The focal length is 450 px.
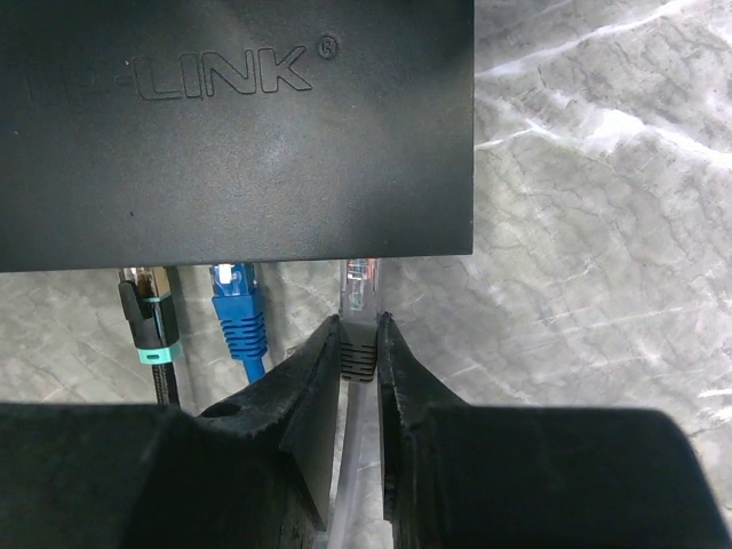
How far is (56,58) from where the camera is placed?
115 millimetres

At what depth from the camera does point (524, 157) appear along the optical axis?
13.9 cm

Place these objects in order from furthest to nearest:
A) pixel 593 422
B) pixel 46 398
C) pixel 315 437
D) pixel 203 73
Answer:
1. pixel 46 398
2. pixel 203 73
3. pixel 315 437
4. pixel 593 422

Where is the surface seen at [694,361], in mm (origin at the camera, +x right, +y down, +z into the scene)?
(111, 31, 155)

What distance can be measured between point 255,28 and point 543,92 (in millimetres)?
83

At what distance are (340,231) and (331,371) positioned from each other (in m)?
0.04

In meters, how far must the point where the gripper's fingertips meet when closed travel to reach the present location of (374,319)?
0.009

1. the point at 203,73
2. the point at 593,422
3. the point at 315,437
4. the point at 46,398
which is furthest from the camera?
the point at 46,398

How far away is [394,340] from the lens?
4.68 inches

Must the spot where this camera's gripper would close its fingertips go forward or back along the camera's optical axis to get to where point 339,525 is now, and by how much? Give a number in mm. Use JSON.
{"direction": "forward", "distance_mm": 20}

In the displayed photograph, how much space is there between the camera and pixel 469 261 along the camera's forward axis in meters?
0.15

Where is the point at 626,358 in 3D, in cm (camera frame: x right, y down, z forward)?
(8.7, 3.0, 15.5)

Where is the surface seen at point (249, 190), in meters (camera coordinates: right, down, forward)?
(-0.034, -0.022, 0.122)

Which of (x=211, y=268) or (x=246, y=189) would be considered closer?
(x=246, y=189)

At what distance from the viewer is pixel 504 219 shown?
0.14m

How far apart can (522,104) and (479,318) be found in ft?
0.23

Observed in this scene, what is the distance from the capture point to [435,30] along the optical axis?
4.39 inches

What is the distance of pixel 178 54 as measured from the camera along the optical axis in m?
0.11

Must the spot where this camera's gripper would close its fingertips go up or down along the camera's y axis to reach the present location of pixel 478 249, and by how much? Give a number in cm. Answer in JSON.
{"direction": "up", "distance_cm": 2.6}

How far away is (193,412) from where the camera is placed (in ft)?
0.55

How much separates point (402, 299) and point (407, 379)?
0.06m

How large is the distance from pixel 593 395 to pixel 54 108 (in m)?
0.19

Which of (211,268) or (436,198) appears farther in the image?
(211,268)

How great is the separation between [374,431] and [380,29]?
0.437ft

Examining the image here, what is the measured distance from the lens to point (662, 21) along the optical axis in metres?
0.13

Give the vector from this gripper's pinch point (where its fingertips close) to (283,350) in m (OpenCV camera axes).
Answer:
(-0.027, 0.009, 0.010)
